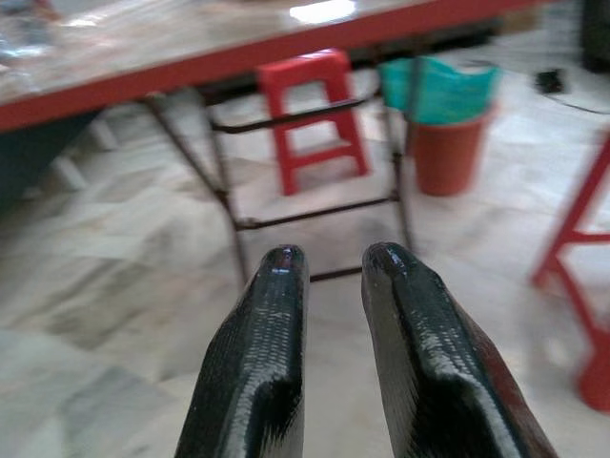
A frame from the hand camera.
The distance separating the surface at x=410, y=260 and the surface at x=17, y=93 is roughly 33.7 cm.
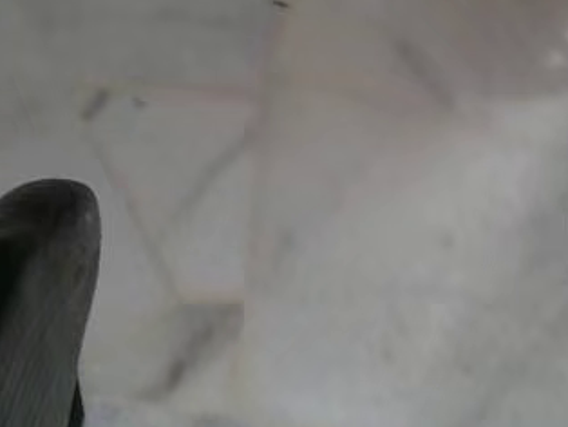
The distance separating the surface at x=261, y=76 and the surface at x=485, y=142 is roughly 24.1 cm.
